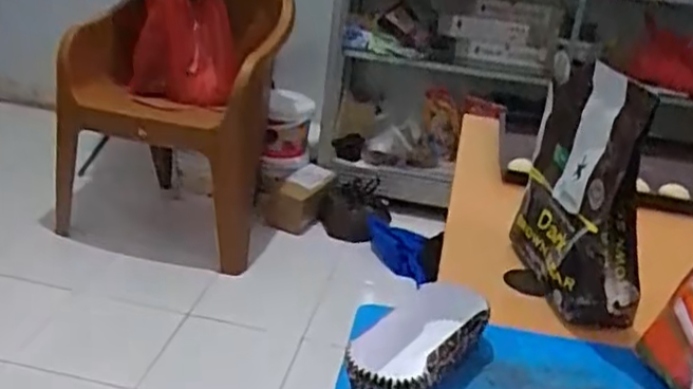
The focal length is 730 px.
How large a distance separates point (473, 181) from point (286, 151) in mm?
1462

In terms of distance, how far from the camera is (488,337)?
22.43 inches

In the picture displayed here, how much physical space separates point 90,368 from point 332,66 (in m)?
1.375

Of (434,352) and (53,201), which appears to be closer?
(434,352)

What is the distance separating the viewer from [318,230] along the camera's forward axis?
2.242 metres

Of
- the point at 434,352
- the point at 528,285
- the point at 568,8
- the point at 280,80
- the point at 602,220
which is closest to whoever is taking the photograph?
the point at 434,352

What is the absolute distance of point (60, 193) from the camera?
208.6 centimetres

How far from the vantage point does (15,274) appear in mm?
1924

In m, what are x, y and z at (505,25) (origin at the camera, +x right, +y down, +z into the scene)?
(0.490, -0.519, 2.234)

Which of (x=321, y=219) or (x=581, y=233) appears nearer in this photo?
(x=581, y=233)

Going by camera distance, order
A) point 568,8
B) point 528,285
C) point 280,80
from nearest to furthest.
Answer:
1. point 528,285
2. point 280,80
3. point 568,8

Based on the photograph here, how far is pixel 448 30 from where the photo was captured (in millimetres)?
2186

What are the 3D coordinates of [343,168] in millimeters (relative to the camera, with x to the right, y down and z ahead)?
(-9, -87, 2438)

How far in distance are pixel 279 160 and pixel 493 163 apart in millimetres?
1400

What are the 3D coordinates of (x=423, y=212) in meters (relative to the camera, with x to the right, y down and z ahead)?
(0.268, 0.065, 2.537)

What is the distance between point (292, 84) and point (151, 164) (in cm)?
50.1

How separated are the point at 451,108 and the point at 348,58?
462 mm

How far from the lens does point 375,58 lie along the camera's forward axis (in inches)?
87.80

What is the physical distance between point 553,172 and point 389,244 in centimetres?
149.8

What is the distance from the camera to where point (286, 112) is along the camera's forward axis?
2390mm

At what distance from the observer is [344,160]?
2.431 metres

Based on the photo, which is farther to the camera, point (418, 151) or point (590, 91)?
point (418, 151)

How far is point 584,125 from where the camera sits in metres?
0.649
